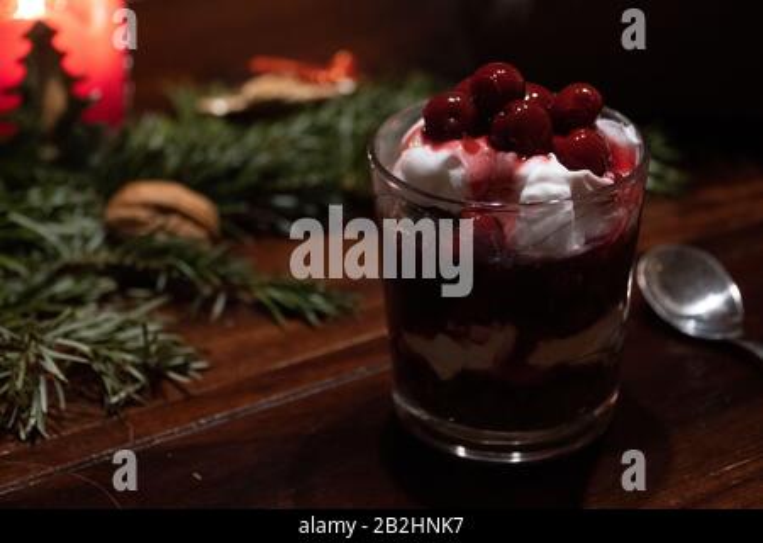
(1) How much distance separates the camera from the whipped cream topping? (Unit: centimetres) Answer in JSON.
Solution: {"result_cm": 46.7}
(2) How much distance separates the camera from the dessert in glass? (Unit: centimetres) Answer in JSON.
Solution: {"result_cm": 46.6}
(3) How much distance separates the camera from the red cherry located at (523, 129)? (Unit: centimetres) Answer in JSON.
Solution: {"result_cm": 46.4}
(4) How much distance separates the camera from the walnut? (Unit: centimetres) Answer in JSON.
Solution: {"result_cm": 60.7}
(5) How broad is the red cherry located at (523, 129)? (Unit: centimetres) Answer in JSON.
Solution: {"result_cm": 1.8}
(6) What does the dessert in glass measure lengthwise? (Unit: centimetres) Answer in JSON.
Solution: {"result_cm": 11.2}
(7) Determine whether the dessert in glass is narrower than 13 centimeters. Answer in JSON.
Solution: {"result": true}
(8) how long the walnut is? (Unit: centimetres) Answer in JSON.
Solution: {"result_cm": 4.1}
